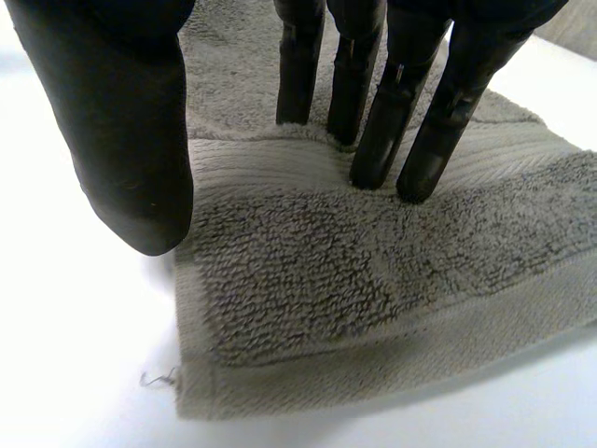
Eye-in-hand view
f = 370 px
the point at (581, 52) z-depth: 58.4 centimeters
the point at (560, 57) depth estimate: 55.8 centimeters
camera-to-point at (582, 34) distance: 57.7 centimeters
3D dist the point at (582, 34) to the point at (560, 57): 6.8 centimeters
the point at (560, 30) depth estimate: 59.7 centimeters
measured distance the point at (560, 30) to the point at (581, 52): 5.1 centimeters
